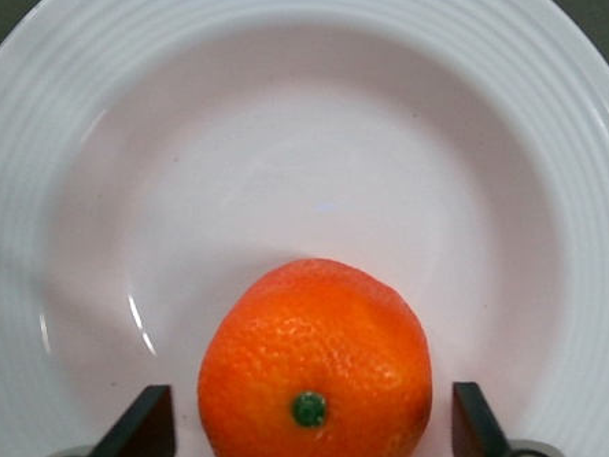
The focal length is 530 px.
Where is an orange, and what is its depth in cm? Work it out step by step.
Location: (314, 379)
Edge pixels: (216, 331), (416, 445)
Span in the image = sqrt((416 - 216)^2 + (445 - 331)^2) = 230 px
Actual span: about 6.2 cm
Depth = focal length * actual span / span in the image = 530 * 6.2 / 230 = 14.3 cm
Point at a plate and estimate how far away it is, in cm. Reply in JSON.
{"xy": [29, 161], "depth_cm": 15.4}
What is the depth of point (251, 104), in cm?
17.0
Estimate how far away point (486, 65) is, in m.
0.159
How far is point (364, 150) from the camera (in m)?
0.177
